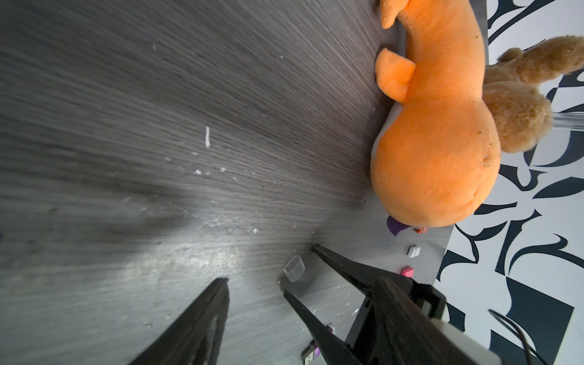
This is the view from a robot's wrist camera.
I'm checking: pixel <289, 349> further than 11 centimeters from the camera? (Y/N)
Y

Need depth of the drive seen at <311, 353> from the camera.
22.4 centimeters

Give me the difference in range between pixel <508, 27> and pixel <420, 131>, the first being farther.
25.7 centimeters

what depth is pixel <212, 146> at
10.8 centimeters

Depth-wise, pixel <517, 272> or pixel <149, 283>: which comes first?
pixel <149, 283>

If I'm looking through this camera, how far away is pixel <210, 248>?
12.1 centimeters

